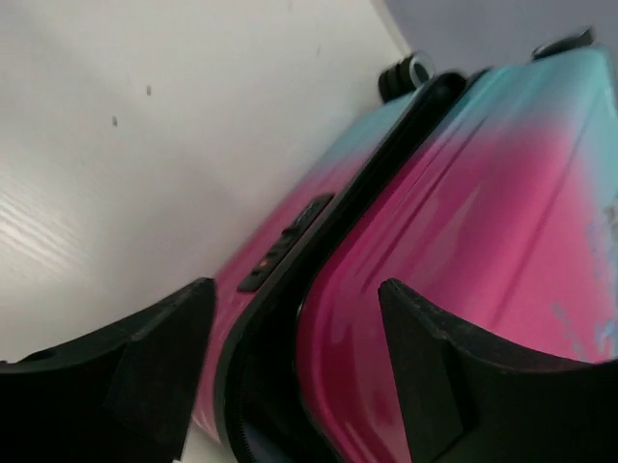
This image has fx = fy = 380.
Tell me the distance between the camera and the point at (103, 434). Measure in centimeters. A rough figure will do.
7
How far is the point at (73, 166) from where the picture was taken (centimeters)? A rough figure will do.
25
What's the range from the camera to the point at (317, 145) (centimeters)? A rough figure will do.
40
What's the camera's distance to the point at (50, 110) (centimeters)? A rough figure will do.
25
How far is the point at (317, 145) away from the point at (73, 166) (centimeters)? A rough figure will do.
23
